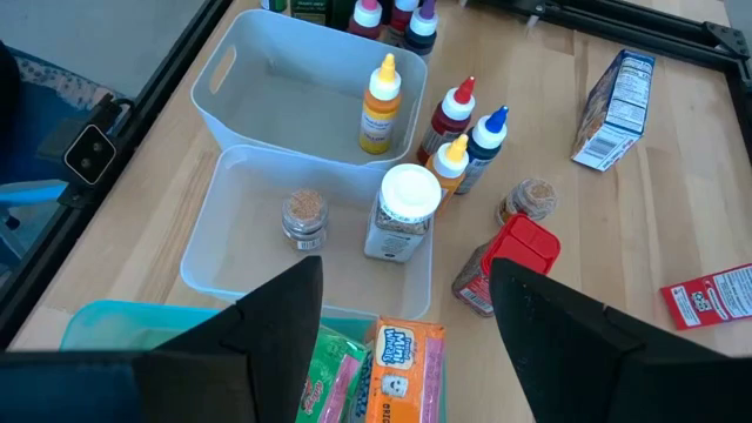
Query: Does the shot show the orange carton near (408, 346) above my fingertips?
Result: No.
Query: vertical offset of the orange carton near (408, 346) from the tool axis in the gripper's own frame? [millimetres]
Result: Down 87 mm.
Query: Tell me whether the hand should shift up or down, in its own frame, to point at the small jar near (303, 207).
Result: Down.
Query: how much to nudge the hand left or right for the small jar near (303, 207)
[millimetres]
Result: Left 69 mm.
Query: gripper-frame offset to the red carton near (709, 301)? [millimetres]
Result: Right 291 mm; down 142 mm; forward 195 mm.
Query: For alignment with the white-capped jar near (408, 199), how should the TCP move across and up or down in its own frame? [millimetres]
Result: Right 13 mm; down 34 mm.
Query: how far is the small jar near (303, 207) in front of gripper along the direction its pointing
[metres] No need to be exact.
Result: 0.20 m.
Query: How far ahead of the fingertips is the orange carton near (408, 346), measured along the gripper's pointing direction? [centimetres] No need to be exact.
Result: 7 cm.
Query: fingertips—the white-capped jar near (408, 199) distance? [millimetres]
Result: 168 mm.
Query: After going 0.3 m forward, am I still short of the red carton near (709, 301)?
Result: No.
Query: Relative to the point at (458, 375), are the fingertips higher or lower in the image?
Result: Higher.
